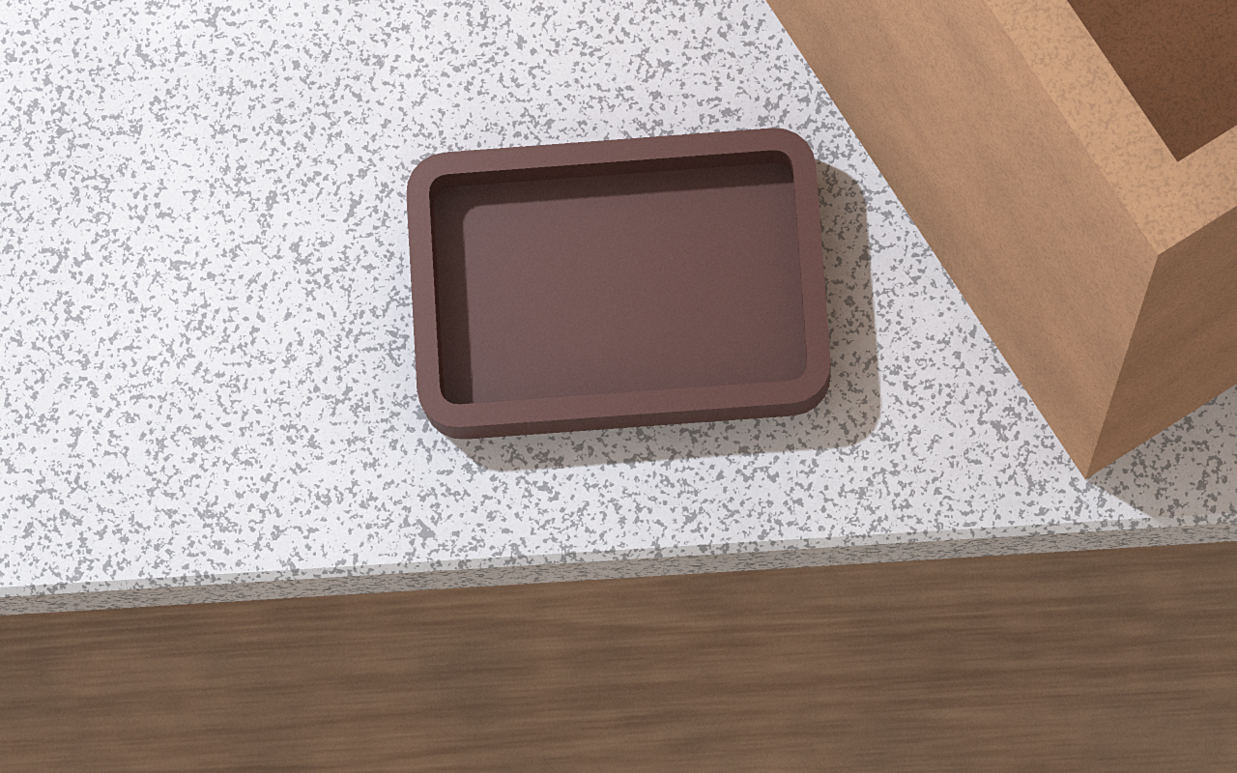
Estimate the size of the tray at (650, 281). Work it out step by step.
Physical span ≈ 9.3 cm
Endpoints: (412, 298), (822, 269)
Span in pixels = √((822 − 412)² + (298 − 269)²) = 411 px
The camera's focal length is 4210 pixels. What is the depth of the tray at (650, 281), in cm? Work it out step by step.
Distance from the camera = focal length × physical span ÷ span in pixels = 4210 × 9.3 ÷ 411 = 95.3 cm
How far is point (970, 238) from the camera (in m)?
0.91
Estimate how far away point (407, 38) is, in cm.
98.1
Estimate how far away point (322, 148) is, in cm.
97.6
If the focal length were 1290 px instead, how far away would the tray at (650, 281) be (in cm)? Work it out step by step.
Distance from the camera = focal length × physical span ÷ span in pixels = 1290 × 9.3 ÷ 411 = 29.2 cm
